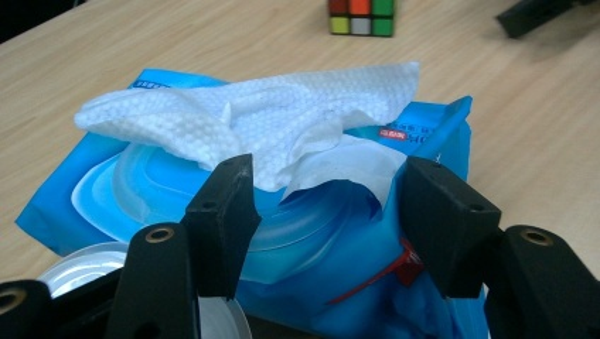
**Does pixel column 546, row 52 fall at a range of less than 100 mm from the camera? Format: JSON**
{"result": false}

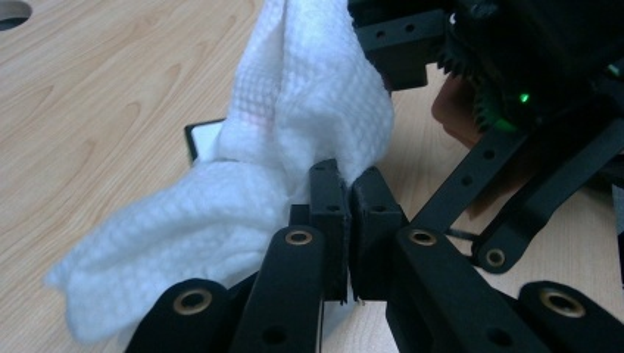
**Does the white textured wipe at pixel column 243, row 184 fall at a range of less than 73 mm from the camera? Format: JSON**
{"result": false}

